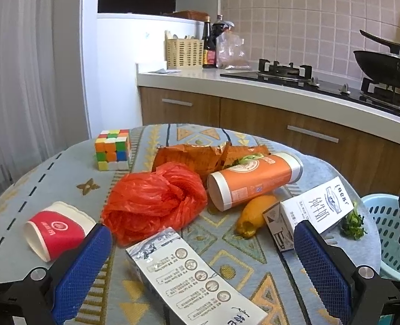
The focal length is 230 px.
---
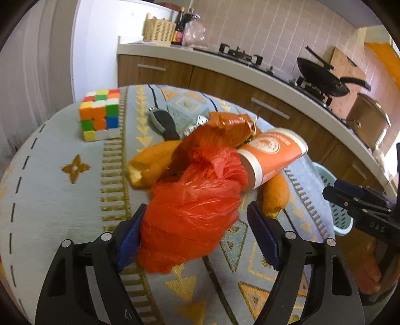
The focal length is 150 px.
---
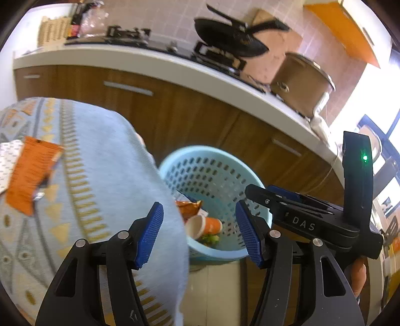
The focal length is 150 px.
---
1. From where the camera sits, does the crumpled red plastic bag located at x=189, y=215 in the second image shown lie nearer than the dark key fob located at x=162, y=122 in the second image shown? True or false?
True.
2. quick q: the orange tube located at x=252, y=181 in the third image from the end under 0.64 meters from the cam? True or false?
True.
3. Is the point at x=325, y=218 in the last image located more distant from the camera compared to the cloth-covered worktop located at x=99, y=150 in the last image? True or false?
False.
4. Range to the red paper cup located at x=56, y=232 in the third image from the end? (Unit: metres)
0.209 meters or so.
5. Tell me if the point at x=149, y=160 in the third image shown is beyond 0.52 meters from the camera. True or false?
False.
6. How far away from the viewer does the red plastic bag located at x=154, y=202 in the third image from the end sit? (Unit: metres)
Around 0.234 meters.
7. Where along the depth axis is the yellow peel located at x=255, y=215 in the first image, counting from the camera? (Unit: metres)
The camera is 0.266 meters from the yellow peel located at x=255, y=215 in the first image.
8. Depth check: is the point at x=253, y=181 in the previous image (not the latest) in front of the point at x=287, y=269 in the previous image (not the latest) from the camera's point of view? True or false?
False.
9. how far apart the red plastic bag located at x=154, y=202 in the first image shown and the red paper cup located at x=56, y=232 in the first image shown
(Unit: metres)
It comes to 0.117 meters.
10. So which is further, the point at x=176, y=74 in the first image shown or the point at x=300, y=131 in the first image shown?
The point at x=176, y=74 in the first image shown is further away.
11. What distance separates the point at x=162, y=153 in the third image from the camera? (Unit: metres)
It's about 0.488 meters away.
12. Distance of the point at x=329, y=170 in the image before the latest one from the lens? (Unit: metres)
Close to 0.474 meters.
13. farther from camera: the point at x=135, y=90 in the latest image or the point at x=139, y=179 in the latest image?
It's the point at x=135, y=90 in the latest image.
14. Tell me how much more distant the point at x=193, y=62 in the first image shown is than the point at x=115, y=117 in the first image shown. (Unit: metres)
Around 0.131 meters deeper.
